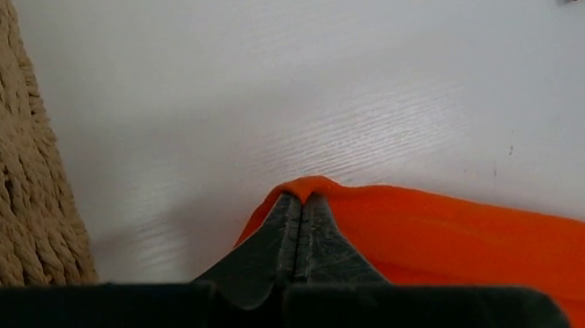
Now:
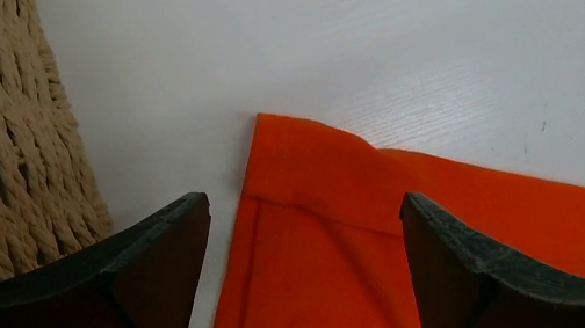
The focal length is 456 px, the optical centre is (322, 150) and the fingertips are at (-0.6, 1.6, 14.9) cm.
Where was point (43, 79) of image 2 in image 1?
[23, 92]
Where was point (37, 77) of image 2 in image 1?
[18, 90]
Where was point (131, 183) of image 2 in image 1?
[110, 201]
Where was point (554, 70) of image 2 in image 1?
[520, 98]
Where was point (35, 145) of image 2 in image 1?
[19, 161]
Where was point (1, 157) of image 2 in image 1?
out of view
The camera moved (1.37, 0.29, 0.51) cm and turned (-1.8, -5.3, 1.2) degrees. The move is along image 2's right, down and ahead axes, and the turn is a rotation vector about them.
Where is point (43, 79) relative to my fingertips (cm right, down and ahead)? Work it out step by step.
Match in image 1: (23, 92)
Lens distortion: small
Corrected for the turn = (23, 92) rotated by (1.8, 5.3, -1.2) degrees = (78, 86)
Shift in x = 78 − 43 = 35 px
Pixels from centre = 78 − 322 = -244 px
Depth = (focal length × move right − pixels from centre × move ahead) ÷ shift = (456 × 1.37 − (-244) × 0.51) ÷ 35 = (624.72 − (-124.44)) ÷ 35 = 749.16 ÷ 35 = 21.4 cm
Right of the camera ≈ -13.3 cm
Down from the camera ≈ -3.4 cm
Offset = (right, down, depth) − fingertips = (-13.3, -3.4, 21.4) − (-0.6, 1.6, 14.9) = (-12.7, -5.0, 6.5) cm
Between the fingers? no
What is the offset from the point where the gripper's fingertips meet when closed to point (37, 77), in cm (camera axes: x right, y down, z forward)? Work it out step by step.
Match in image 1: (18, 90)
Lens distortion: small
Corrected for the turn = (18, 90) rotated by (1.8, 5.3, -1.2) degrees = (73, 85)
Shift in x = 73 − 37 = 36 px
Pixels from centre = 73 − 322 = -249 px
Depth = (focal length × move right − pixels from centre × move ahead) ÷ shift = (456 × 1.37 − (-249) × 0.51) ÷ 36 = (624.72 − (-126.99)) ÷ 36 = 751.71 ÷ 36 = 20.9 cm
Right of the camera = (x − centre x) × depth ÷ focal length = (37 − 322) × 20.9 ÷ 456 = -13.1 cm
Down from the camera = (y − centre y) × depth ÷ focal length = (77 − 150) × 20.9 ÷ 456 = -3.3 cm
Offset = (right, down, depth) − fingertips = (-13.1, -3.3, 20.9) − (-0.6, 1.6, 14.9) = (-12.5, -4.9, 6.0) cm
Between the fingers? no
